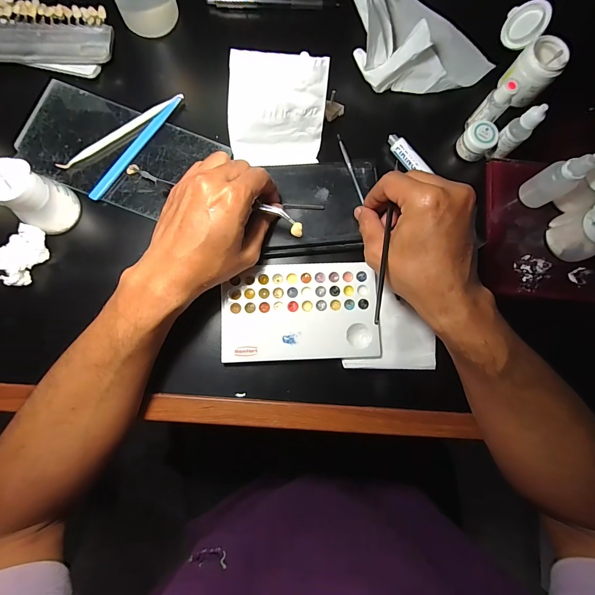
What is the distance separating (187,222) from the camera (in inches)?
9.85

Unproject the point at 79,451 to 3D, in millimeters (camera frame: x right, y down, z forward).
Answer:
(-165, 117, 246)

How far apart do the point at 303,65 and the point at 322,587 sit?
430mm

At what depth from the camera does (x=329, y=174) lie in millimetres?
334

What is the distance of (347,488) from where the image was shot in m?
0.463

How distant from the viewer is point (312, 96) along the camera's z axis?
0.299 meters

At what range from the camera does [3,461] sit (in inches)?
9.21

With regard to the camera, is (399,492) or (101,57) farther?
(399,492)

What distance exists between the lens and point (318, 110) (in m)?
0.313

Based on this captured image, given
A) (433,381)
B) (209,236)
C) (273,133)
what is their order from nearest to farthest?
(209,236), (273,133), (433,381)

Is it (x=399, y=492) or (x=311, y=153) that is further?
(x=399, y=492)

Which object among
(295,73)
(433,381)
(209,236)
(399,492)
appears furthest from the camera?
(399,492)

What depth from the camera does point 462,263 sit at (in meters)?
0.244

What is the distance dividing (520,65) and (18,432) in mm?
563

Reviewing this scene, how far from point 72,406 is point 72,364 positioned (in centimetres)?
3.1

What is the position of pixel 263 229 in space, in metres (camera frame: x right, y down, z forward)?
(-0.031, -0.062, 0.297)

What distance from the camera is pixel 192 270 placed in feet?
0.829

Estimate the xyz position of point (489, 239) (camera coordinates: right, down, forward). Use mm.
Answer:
(202, -61, 341)

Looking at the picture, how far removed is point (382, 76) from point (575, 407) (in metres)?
0.356

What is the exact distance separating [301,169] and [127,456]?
1.066 m

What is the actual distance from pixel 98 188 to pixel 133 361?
0.184 m

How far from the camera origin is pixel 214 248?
25.4cm

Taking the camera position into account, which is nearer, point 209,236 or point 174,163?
point 209,236
